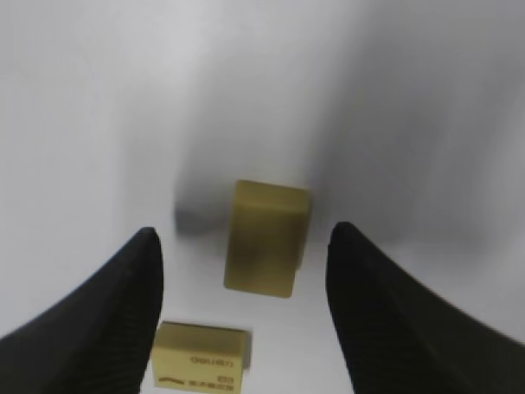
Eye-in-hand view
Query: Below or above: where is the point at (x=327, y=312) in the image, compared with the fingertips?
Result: In the image, the point at (x=327, y=312) is below the fingertips.
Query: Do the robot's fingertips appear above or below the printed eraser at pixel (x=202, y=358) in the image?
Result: The robot's fingertips appear above the printed eraser at pixel (x=202, y=358) in the image.
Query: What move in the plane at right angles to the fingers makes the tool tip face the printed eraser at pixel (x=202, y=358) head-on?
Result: Roughly 15 mm left and 45 mm down.
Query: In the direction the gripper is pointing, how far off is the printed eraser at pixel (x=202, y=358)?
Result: Roughly 7 mm ahead of the tips.
